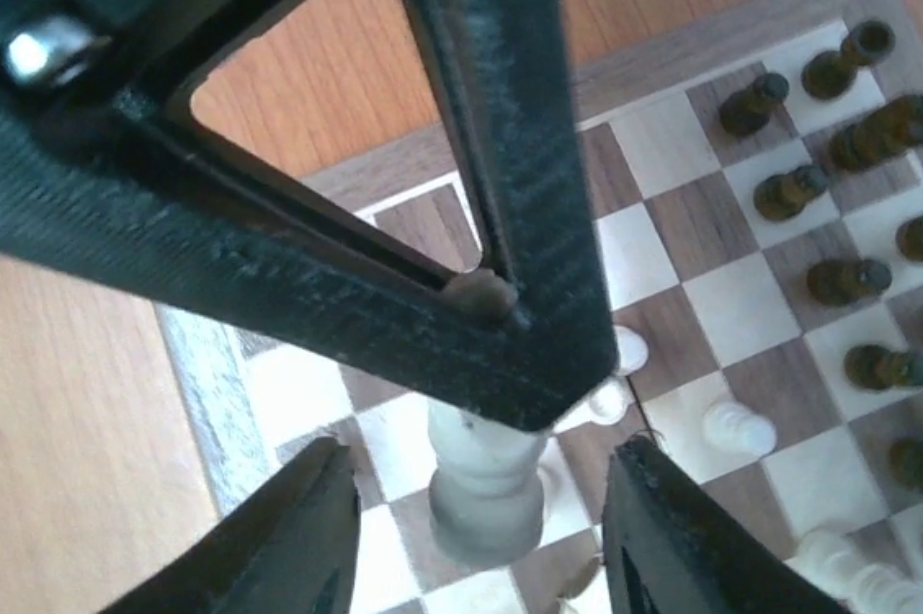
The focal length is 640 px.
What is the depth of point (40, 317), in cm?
25.0
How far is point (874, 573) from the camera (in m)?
0.166
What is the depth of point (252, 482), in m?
0.213
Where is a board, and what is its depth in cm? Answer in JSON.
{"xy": [703, 273], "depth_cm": 21.4}
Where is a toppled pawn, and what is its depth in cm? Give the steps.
Pixel: (829, 74)
Edges: (808, 94), (886, 25)
Size in the image = √((886 - 808)² + (94 - 25)²) = 104 px
Physical size ≈ 3.2 cm
Distance = focal length × physical size / size in the image = 640 × 3.2 / 104 = 19.7 cm
